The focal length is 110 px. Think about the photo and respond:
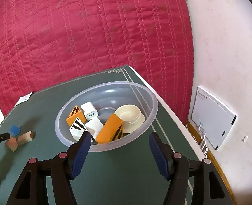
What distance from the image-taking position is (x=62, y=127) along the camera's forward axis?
0.637 ft

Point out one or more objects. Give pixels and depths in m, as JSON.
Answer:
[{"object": "bowl", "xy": [62, 131], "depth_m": 0.182}]

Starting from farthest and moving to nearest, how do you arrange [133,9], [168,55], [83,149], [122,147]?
[168,55]
[133,9]
[122,147]
[83,149]

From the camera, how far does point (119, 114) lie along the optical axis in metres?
0.21

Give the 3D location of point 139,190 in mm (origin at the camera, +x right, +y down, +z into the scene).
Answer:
(20, 116, 111)

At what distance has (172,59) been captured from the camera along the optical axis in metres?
0.63

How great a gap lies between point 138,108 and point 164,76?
1.784 ft

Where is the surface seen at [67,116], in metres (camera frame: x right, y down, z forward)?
(-0.140, 0.033, 0.239)

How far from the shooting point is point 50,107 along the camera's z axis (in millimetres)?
339

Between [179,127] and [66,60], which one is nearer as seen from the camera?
[179,127]

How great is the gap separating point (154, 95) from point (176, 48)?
557 mm

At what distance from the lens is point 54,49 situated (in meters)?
0.47

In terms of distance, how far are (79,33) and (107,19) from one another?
0.17 m

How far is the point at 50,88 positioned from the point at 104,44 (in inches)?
15.38

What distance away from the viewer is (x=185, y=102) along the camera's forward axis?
2.716ft

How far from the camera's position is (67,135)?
0.601 feet

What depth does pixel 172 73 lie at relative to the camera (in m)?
0.68

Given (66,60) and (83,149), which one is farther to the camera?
(66,60)
